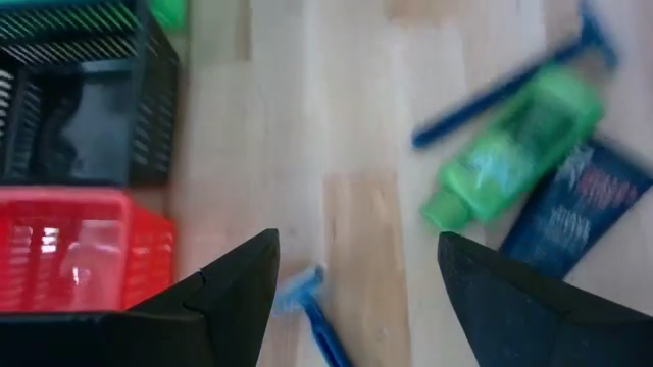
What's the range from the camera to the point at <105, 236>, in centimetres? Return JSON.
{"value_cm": 20.7}
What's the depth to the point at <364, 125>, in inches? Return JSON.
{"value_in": 8.4}
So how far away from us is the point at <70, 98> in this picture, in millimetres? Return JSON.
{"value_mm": 246}
